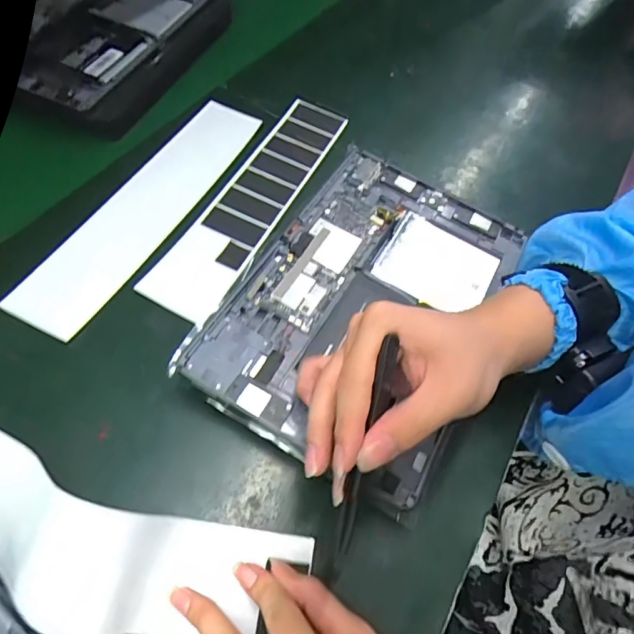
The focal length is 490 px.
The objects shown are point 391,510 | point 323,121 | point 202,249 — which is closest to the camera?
point 391,510

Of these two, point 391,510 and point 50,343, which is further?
point 50,343

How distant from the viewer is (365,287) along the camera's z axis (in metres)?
0.35

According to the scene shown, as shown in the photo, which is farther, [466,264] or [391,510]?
[466,264]

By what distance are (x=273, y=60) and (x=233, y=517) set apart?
0.48 meters

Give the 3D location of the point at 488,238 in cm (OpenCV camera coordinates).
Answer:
(14.3, -6.5, 40.5)

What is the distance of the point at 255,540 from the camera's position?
28.3 centimetres

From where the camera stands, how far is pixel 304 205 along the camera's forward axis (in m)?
0.40

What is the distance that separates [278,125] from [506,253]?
0.24m

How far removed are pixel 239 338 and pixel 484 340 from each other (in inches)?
5.96

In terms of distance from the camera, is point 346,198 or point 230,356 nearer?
point 230,356

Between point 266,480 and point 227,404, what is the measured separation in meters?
0.05

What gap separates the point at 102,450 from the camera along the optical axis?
0.963 ft

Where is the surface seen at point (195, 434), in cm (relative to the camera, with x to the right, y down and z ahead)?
(-7.8, 7.6, 31.2)

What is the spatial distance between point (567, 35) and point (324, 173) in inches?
20.53

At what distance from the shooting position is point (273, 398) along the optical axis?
0.986ft

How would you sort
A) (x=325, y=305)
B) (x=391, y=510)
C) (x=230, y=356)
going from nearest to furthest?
1. (x=391, y=510)
2. (x=230, y=356)
3. (x=325, y=305)

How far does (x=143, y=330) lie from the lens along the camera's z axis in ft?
1.11

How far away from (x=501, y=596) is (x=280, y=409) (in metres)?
0.18

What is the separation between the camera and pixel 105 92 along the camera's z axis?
43.7 cm

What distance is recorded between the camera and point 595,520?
26.0 centimetres

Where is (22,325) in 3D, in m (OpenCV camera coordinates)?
(-0.199, 0.005, 0.327)

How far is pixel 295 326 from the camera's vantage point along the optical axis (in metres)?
0.33
